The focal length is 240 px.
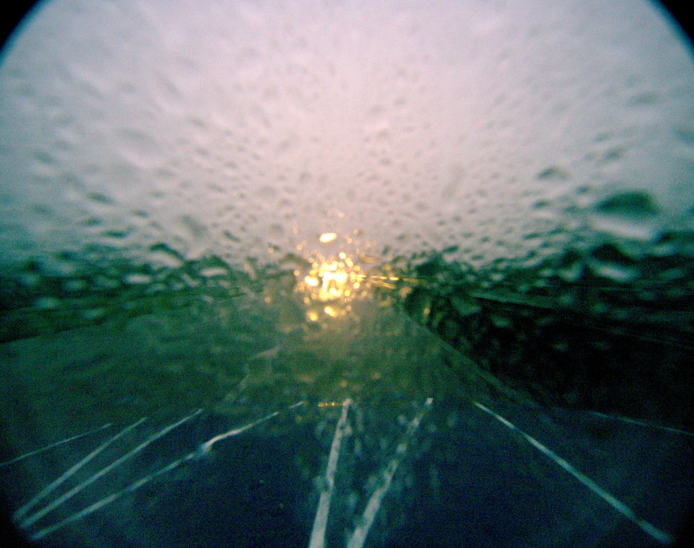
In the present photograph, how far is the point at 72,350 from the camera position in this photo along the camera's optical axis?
20.6 feet

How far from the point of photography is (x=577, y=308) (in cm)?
356

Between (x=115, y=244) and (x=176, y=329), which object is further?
(x=115, y=244)

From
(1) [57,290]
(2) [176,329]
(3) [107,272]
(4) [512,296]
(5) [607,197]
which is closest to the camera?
(4) [512,296]

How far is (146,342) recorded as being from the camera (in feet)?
22.0

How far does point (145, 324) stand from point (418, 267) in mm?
62251

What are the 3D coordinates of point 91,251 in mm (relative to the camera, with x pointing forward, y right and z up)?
(39217, -41278, 4052)

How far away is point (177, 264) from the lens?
70914 mm

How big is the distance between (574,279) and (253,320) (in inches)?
1094

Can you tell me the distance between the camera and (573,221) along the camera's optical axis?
2194 centimetres

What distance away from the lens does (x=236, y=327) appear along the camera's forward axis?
8390mm

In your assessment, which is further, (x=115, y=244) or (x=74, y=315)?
(x=115, y=244)

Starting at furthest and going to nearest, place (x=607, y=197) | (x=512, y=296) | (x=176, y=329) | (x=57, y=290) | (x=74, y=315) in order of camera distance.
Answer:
(x=57, y=290)
(x=607, y=197)
(x=74, y=315)
(x=176, y=329)
(x=512, y=296)

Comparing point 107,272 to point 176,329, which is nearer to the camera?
point 176,329

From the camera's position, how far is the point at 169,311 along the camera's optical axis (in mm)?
13256

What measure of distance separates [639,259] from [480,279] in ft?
49.2

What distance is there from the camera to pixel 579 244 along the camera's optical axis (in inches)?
866

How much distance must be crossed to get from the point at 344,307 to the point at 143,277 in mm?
54124

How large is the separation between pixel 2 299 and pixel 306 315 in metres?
35.7

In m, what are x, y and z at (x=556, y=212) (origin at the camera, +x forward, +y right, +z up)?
(24.63, 21.07, 6.44)

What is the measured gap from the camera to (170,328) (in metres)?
8.74

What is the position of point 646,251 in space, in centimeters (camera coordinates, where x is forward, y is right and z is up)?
(1785, 2186, 185)

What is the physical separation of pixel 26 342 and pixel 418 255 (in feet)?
215
